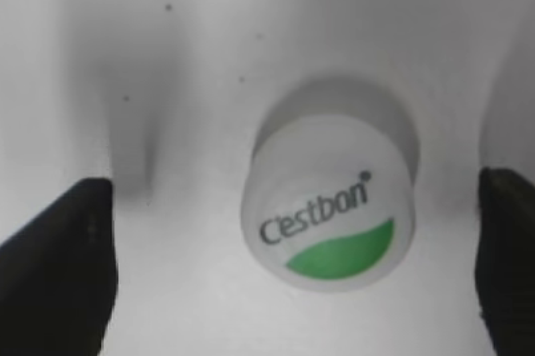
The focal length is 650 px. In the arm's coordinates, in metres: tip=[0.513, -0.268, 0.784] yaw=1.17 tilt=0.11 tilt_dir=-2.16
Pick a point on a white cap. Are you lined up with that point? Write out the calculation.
White cap: pixel (333, 201)
Where the gripper would land: (296, 226)
Gap right in the image ~ 0.007 m
Gap up in the image ~ 0.009 m
Image right, in the arm's axes = (cos(yaw), sin(yaw)) = (cos(1.17), sin(1.17)) = (0.390, 0.921)
Image up, in the arm's axes = (-sin(yaw), cos(yaw)) = (-0.921, 0.390)
Move = gap right * image right + gap up * image up = 0.007 * (0.390, 0.921) + 0.009 * (-0.921, 0.390) = (-0.006, 0.010) m
New position = tip + move = (0.513, -0.268) + (-0.006, 0.010) = (0.507, -0.258) m
Distance to move = sqrt((-0.006)**2 + 0.010**2) = 0.012 m
Lined up (within 0.02 m)? 0.012 < 0.02, so yes
